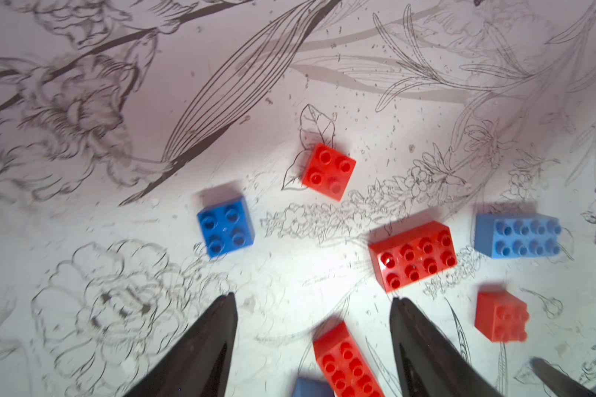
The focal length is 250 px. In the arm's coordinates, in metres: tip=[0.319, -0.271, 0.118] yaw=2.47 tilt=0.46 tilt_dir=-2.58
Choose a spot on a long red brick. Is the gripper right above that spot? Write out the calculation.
Long red brick: pixel (346, 360)
Going straight down, the gripper lands at: (293, 232)
Error right in the image ≈ 0.039 m
Error up in the image ≈ -0.091 m
Image right, in the arm's axes = (cos(yaw), sin(yaw)) = (cos(2.47), sin(2.47)) = (-0.783, 0.622)
Image up, in the arm's axes = (-sin(yaw), cos(yaw)) = (-0.622, -0.783)
Move = error right × image right + error up × image up = 0.039 × (-0.783, 0.622) + (-0.091) × (-0.622, -0.783) = (0.026, 0.096) m
New position = tip + move = (0.319, -0.271) + (0.026, 0.096) = (0.345, -0.175) m
Distance to move = √(0.026² + 0.096²) = 0.099 m
Lined up (within 0.02 m)? 0.099 ≥ 0.02, so no
